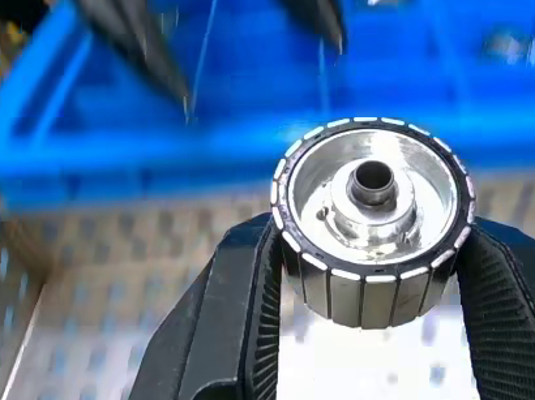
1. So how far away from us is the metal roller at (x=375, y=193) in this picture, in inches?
3 in
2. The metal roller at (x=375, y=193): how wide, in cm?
3 cm
